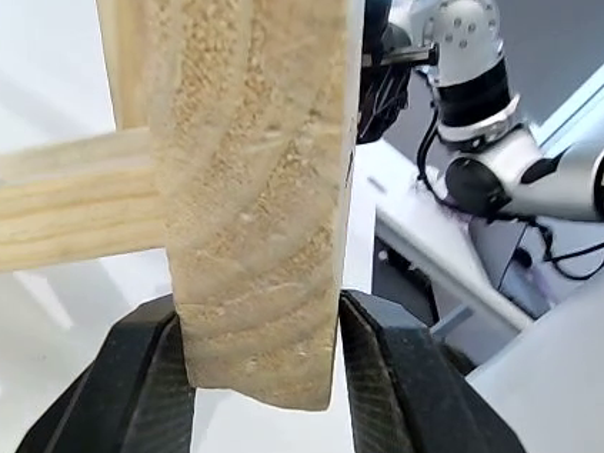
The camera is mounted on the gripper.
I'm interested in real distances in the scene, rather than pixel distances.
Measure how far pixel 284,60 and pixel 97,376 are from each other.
5.5 cm
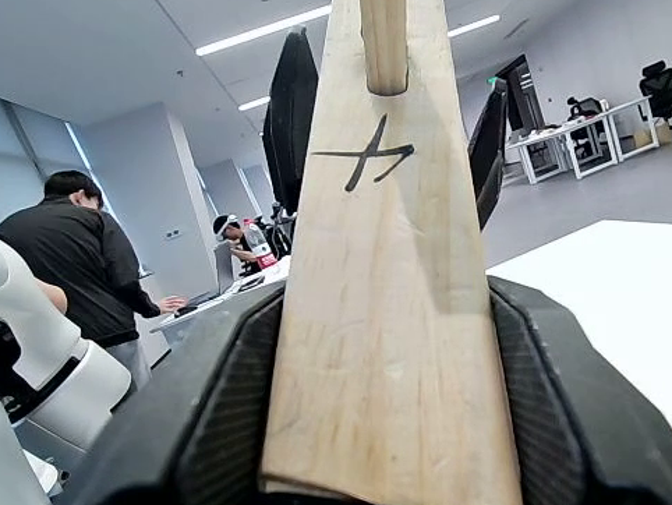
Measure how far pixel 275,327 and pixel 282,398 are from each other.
1.4 cm
